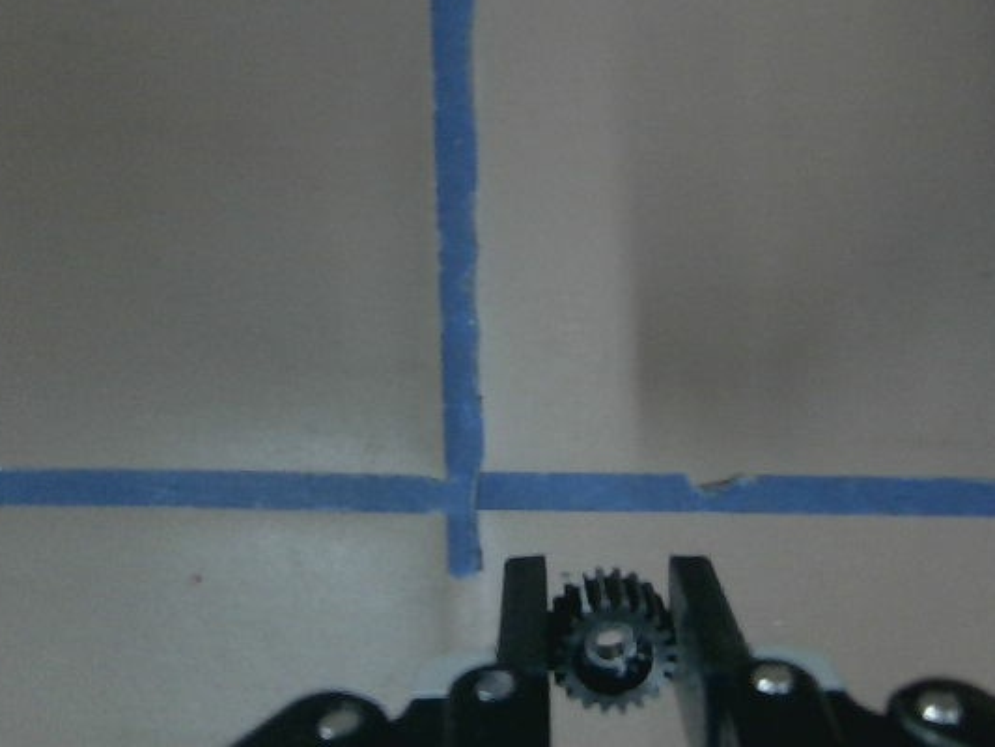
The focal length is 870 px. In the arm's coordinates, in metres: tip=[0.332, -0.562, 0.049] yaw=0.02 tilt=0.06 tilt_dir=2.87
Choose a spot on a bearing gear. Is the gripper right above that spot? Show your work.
Bearing gear: at (611, 624)
Going straight down, the gripper lands at: (604, 512)
Error right in the picture ≈ 0.000 m
Error up in the picture ≈ 0.009 m, after correcting for the viewing angle (in raw pixels, the point is below the landing spot)
Picture right, in the arm's axes = (cos(yaw), sin(yaw)) = (cos(0.02), sin(0.02)) = (1.000, 0.020)
Picture up, in the arm's axes = (-sin(yaw), cos(yaw)) = (-0.020, 1.000)
Move = error right × picture right + error up × picture up = 0.000 × (1.000, 0.020) + 0.009 × (-0.020, 1.000) = (0.000, 0.009) m
New position = tip + move = (0.332, -0.562) + (0.000, 0.009) = (0.332, -0.553) m
Distance to move = √(0.000² + 0.009²) = 0.009 m
Lined up (within 0.02 m)? 0.009 < 0.02, so yes
